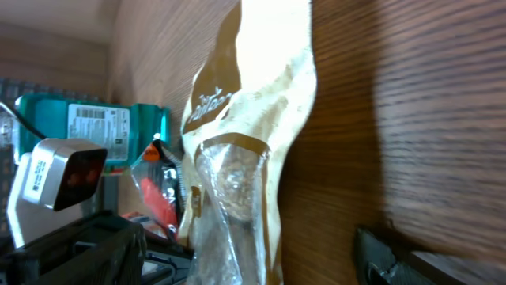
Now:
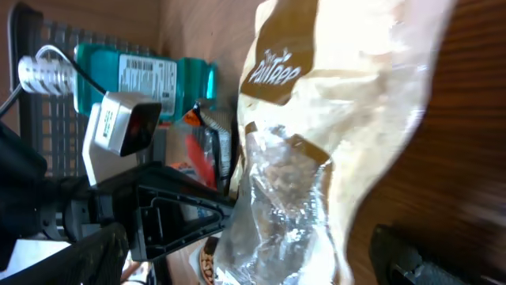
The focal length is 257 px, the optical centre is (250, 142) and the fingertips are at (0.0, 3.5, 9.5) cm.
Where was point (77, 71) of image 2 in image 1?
[19, 122]
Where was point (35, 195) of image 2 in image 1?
out of view
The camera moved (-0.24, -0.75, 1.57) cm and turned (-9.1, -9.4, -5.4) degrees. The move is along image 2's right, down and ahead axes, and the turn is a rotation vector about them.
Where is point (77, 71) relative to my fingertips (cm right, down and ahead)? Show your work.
Match in image 1: (19, 122)
Lens distortion: small
Corrected for the turn = (19, 122) rotated by (9.1, 9.4, 5.4) degrees = (85, 67)
Shift in x = 85 - 77 = 8 px, too small to triangulate
Depth by eye ~ 23.6 cm
Right of the camera ~ -16.1 cm
Down from the camera ~ -6.5 cm
Offset = (right, down, depth) - fingertips = (-16.1, -6.5, 23.6) - (0.0, 3.5, 9.5) = (-16.1, -10.0, 14.1) cm
If I closed now, would that point be between the fingertips? no
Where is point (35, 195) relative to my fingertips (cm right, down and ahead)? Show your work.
Match in image 1: out of view, so can't triangulate
Depth by eye ~ 20.5 cm
Right of the camera ~ -17.3 cm
Down from the camera ~ 4.3 cm
Offset = (right, down, depth) - fingertips = (-17.3, 4.3, 20.5) - (0.0, 3.5, 9.5) = (-17.3, 0.8, 11.0) cm
If I closed now, would that point be between the fingertips? no
